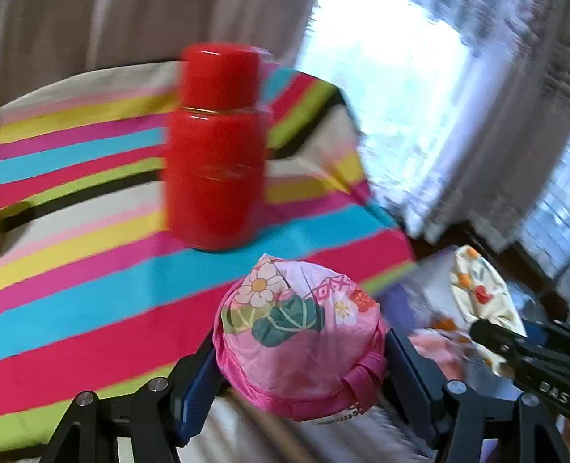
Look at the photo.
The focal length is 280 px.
* **the point at (424, 158) z-depth (m):** 1.163
* **distance from camera to the point at (510, 281) (m):** 1.261
* **the point at (115, 175) depth estimate (m):** 0.415
* **camera-to-point at (353, 421) distance (m):** 0.154
* **depth order the point at (401, 191) vs the point at (381, 247) - farther:** point at (401, 191)
* **the point at (424, 158) / the point at (381, 247) distance (m):** 1.013
